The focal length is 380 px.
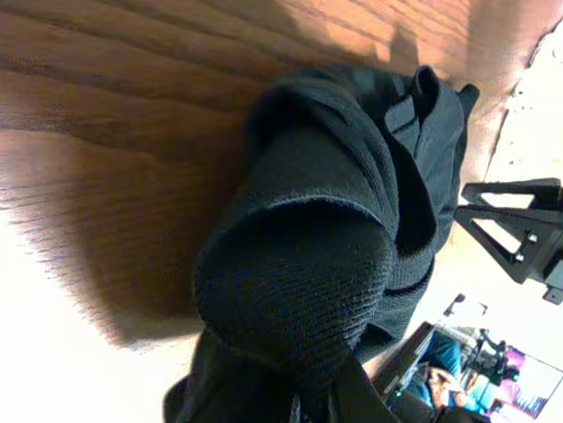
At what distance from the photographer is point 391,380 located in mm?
560

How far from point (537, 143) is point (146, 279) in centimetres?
78.0

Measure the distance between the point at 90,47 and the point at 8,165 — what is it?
0.132 feet

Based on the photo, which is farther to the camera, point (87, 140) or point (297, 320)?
point (87, 140)

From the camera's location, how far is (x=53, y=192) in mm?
122

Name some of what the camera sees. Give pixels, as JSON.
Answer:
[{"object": "black cloth", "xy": [319, 235]}]

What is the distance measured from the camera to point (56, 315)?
0.454 ft

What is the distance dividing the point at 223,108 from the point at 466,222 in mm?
251

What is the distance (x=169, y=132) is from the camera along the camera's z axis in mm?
144

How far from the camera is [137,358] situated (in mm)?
176

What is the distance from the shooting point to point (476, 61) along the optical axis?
373mm

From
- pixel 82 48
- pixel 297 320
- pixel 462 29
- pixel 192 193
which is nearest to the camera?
pixel 297 320

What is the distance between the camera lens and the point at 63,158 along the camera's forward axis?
0.120 metres

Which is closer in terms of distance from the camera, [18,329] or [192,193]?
[18,329]

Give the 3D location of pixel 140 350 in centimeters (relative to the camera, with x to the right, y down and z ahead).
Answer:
(-6.3, 6.2, 17.5)

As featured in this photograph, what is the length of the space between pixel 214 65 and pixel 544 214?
27.2 cm

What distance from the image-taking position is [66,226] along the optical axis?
0.129 m

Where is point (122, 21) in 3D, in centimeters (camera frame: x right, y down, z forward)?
(-4.8, -5.7, 11.8)
